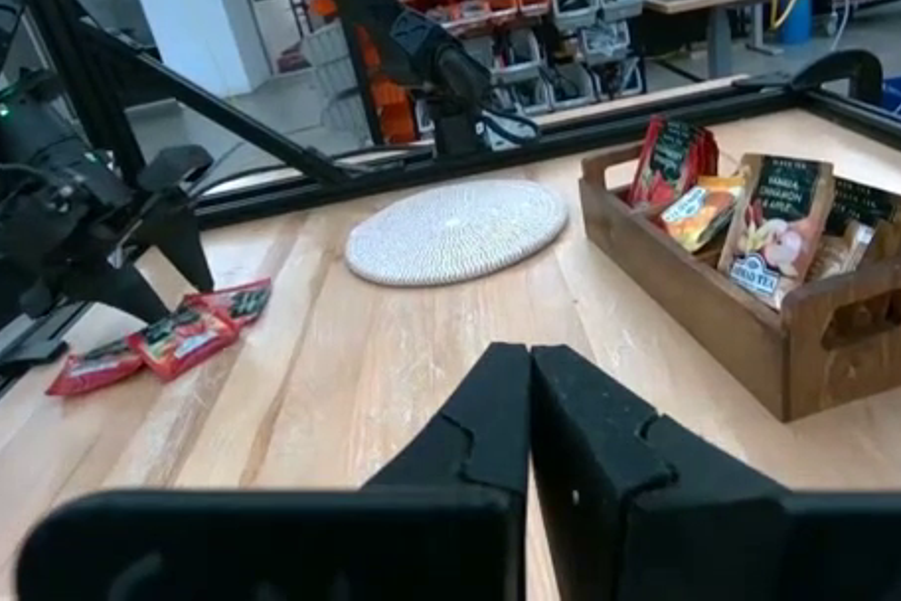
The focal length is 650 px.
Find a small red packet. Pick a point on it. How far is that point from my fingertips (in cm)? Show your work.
Where the fingertips would meet: pixel (525, 357), depth ≈ 10.9 cm
Small red packet: pixel (180, 341), depth ≈ 46.0 cm
Forward = object depth - fingertip depth = 46.0 - 10.9 = 35.1 cm
Right of the fingertips ≈ -21.3 cm
Down from the fingertips ≈ 4.8 cm
Straight-line distance = sqrt(forward^2 + right^2 + down^2) = sqrt(35.1^2 + (-21.3)^2 + 4.8^2) = 41.3 cm
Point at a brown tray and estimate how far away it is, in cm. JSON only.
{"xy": [819, 354], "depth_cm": 28.6}
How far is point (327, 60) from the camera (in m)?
2.621
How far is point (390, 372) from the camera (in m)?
0.396
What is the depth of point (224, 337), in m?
0.460
